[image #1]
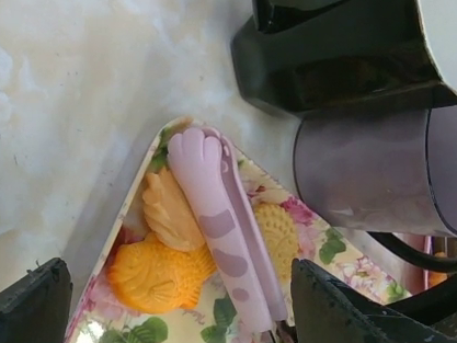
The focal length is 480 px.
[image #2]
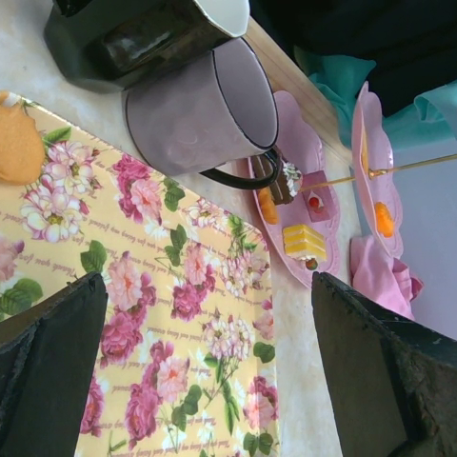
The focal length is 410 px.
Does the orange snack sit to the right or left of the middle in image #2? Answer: right
